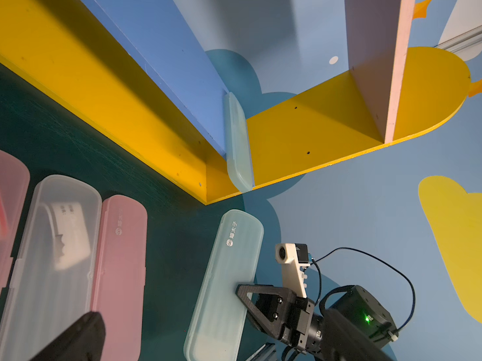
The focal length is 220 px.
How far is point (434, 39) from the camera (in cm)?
63.8
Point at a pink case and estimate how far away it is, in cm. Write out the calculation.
Position in the image: (120, 265)
Endpoints: (93, 280), (144, 284)
Size in pixels = sqrt((144 - 93)**2 + (284 - 280)**2) = 51 px
Actual size ~ 7.4 cm
Distance from the camera = focal length * actual size / size in pixels = 220 * 7.4 / 51 = 31.9 cm
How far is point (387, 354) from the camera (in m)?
0.59
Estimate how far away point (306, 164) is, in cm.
46.4
